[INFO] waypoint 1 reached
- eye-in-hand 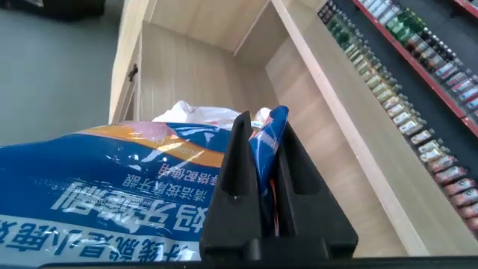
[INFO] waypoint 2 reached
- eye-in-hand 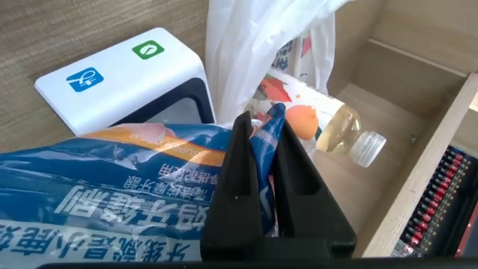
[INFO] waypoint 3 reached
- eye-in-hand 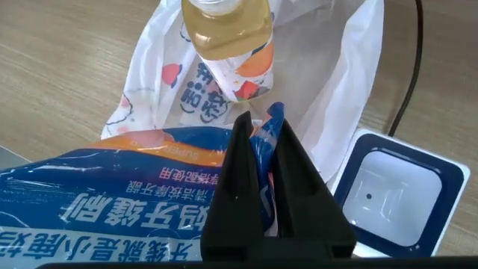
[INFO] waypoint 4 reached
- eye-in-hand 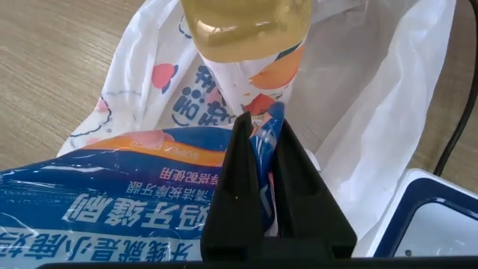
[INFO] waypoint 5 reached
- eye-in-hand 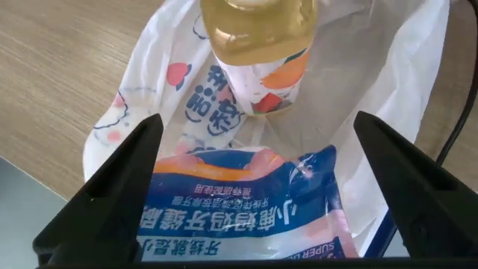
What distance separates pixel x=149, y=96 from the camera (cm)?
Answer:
That's 24.8 cm.
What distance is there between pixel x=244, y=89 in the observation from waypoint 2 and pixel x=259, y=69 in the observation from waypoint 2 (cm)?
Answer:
Roughly 2.0 cm.
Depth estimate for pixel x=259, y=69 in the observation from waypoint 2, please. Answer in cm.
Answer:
Maybe 19.3 cm.
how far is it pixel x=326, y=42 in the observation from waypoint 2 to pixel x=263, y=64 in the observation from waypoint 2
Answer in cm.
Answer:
I'd say 20.0 cm.
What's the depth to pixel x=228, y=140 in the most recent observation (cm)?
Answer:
Pixel x=228, y=140 in the most recent observation sits about 24.7 cm away.
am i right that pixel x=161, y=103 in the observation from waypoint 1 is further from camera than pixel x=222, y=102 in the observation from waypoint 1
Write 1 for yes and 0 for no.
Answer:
0
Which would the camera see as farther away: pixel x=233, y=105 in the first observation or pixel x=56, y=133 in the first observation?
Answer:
Pixel x=56, y=133 in the first observation, it's more distant.
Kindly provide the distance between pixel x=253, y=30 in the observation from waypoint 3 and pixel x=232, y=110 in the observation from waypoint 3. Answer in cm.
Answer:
13.4 cm
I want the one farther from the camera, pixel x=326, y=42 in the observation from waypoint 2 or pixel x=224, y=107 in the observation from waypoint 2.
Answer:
Pixel x=326, y=42 in the observation from waypoint 2 lies farther out.
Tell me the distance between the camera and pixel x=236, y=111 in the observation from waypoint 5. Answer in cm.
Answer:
Looks like 25.2 cm.
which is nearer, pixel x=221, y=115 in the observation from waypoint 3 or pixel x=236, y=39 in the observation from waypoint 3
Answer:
Closer: pixel x=236, y=39 in the observation from waypoint 3
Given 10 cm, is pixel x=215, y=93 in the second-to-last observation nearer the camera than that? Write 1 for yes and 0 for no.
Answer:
0
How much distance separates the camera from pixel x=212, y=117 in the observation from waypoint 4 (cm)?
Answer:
23.4 cm, roughly.
